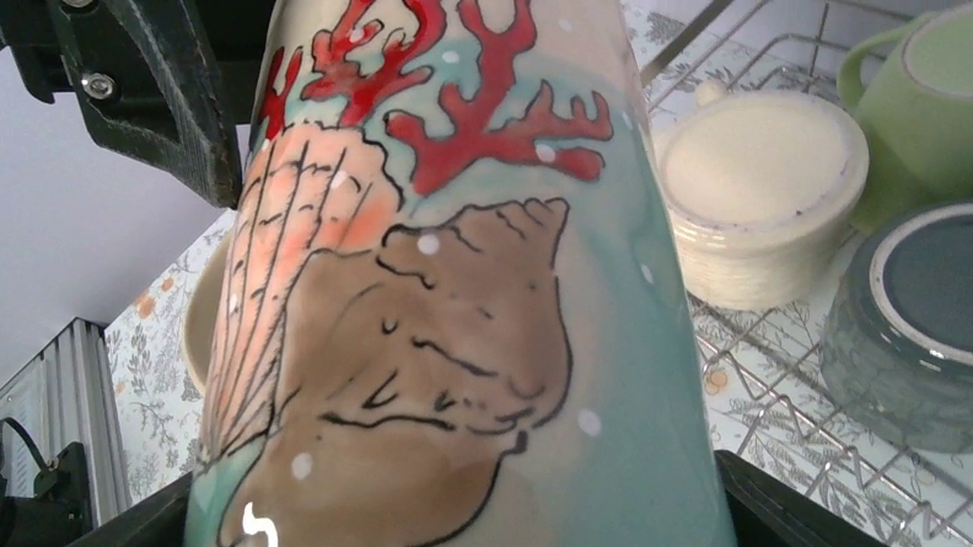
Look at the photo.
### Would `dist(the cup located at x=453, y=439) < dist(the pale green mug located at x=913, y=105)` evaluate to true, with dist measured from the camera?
yes

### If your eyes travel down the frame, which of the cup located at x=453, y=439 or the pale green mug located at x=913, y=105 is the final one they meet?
the cup

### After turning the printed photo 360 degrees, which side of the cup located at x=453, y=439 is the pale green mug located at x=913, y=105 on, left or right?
right

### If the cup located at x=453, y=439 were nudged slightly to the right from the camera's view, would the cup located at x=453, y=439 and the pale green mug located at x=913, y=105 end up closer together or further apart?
closer together

